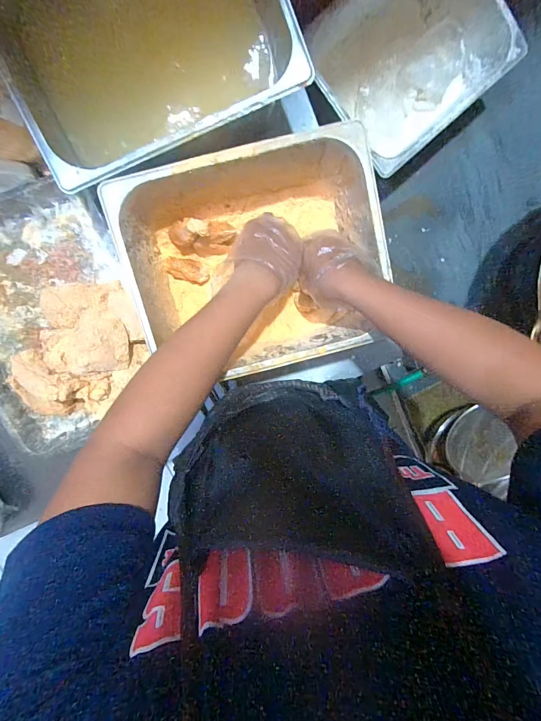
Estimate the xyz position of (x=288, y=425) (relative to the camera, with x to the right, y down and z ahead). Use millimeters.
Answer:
(22, 79, 400)

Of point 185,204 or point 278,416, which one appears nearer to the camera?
point 278,416

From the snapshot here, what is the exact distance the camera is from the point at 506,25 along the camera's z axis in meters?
0.569

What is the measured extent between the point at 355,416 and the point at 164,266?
0.361m

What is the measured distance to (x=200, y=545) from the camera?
0.965ft

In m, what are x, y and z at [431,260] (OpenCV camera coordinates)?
(0.383, -0.238, 0.791)

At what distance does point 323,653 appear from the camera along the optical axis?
10.67 inches

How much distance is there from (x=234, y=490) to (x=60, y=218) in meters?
0.494

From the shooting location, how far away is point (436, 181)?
74.5 cm

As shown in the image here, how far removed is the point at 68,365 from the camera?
1.648 feet

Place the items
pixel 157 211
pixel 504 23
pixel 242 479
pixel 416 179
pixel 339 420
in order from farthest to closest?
pixel 416 179 > pixel 504 23 > pixel 157 211 > pixel 339 420 > pixel 242 479

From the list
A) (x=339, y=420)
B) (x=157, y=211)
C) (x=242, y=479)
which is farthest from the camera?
(x=157, y=211)

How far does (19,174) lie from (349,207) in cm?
47.4

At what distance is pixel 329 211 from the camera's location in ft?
1.738

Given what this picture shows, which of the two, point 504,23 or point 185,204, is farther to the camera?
point 504,23

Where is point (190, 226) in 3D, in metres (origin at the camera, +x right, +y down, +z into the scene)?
(-0.111, -0.186, 0.460)

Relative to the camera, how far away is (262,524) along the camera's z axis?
32.5 cm

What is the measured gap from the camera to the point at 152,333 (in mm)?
431

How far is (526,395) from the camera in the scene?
31.2 centimetres

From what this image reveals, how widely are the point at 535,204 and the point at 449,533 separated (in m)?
0.746

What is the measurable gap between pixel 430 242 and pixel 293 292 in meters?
0.456

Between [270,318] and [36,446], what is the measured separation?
0.450 meters

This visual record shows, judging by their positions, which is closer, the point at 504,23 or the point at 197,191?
the point at 197,191
